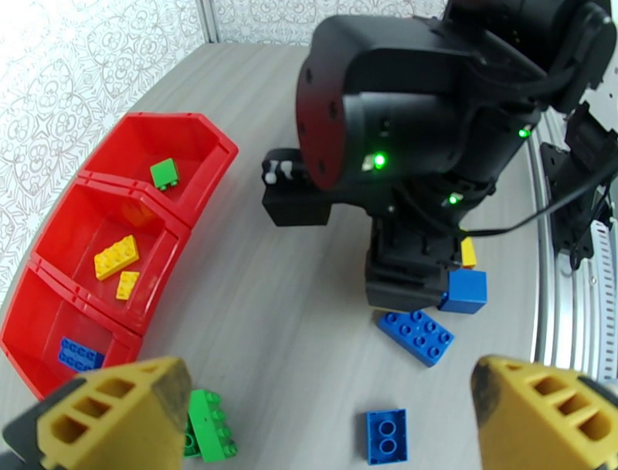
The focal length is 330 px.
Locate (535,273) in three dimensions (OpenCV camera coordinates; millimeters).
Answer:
(239, 53, 300)

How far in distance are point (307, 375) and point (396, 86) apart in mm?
241

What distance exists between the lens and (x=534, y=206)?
0.350m

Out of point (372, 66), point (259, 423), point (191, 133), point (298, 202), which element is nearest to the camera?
point (372, 66)

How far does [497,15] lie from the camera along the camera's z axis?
9.9 cm

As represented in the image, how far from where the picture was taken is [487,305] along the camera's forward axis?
28.6 centimetres

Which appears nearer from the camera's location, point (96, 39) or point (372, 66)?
point (372, 66)

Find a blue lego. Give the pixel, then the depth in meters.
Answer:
(387, 435), 0.211 meters

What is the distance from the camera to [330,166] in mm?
123

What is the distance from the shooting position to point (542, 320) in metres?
0.270

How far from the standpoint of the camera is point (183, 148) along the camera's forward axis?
0.387m

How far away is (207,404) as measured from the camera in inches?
8.60

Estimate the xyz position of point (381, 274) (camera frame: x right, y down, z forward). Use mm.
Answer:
(39, 32, 213)

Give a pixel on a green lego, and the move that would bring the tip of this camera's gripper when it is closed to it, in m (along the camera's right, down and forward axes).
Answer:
(208, 424), offset (-0.095, 0.111, 0.118)

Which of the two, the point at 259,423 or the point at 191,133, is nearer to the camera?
the point at 259,423

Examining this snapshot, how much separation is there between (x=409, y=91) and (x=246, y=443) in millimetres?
283

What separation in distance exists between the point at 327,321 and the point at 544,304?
23.7cm

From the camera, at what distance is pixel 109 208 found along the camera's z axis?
321 millimetres

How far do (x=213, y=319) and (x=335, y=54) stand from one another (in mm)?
266
